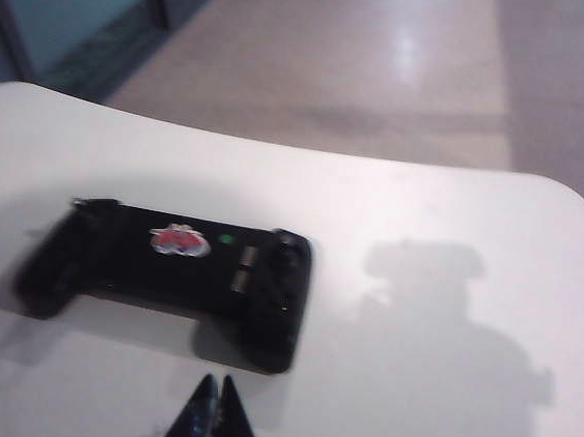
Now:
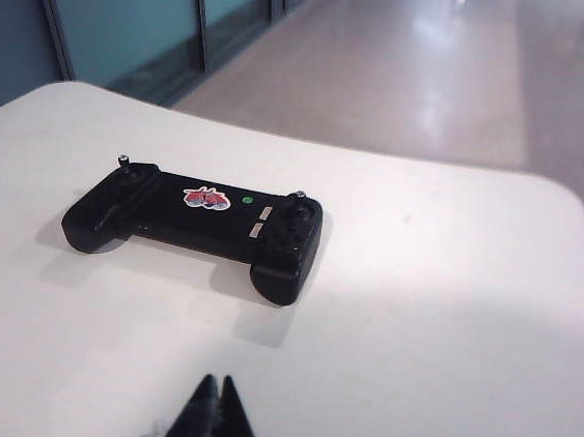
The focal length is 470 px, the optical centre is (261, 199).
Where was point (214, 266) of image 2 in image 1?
[194, 323]
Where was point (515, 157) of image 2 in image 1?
[497, 108]
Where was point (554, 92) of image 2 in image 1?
[531, 32]
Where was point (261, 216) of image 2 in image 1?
[244, 261]
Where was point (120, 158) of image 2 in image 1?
[74, 202]
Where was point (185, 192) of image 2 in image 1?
[152, 232]
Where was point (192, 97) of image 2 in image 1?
[157, 59]
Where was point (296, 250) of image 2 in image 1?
[286, 310]
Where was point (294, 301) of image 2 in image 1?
[288, 367]
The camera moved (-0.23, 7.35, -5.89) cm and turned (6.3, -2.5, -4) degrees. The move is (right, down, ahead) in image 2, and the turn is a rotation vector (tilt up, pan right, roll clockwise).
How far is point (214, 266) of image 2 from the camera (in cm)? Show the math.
In image 1: (194, 323)
Lens distortion: small
Corrected for the turn = (194, 323) rotated by (-6.3, 2.5, 4) degrees = (202, 375)
Disparity in y = 375 − 266 = 109 px
Pixels from centre = 375 − 199 = 176 px
Depth = (focal length × move down − pixels from centre × move ahead) / disparity = (470 × 7.35 − 176 × (-5.89)) / 109 = (3454.5 − (-1036.64)) / 109 = 4491.14 / 109 = 41.2 cm
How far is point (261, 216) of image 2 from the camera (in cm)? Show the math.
In image 1: (244, 261)
Lens distortion: small
Corrected for the turn = (244, 261) rotated by (-6.3, 2.5, 4) degrees = (258, 314)
Disparity in y = 314 − 216 = 98 px
Pixels from centre = 314 − 199 = 115 px
Depth = (focal length × move down − pixels from centre × move ahead) / disparity = (470 × 7.35 − 115 × (-5.89)) / 98 = (3454.5 − (-677.35)) / 98 = 4131.85 / 98 = 42.2 cm
